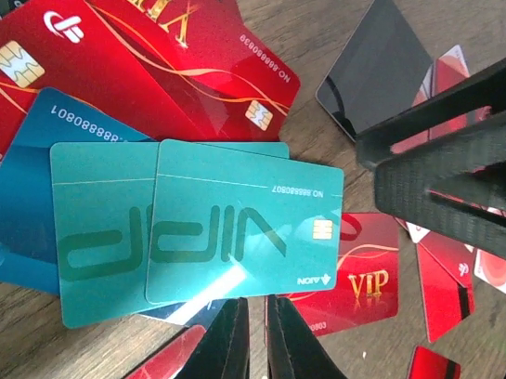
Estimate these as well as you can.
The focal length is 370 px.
Query: If a spotlight sweeping sideways lit the black VIP card at (373,82) first and then the teal card at (245,226), which way was it moving, right or left?
Result: Left
Query: If a reach ended at the red VIP card at (232,86) instead of the black VIP card at (373,82), which way must the arm go to fix it, right or left?
Result: Right
Query: Pulling a blind down over this picture from the top, which disappears first: the teal card at (245,226) or the black VIP card at (373,82)?
Result: The black VIP card
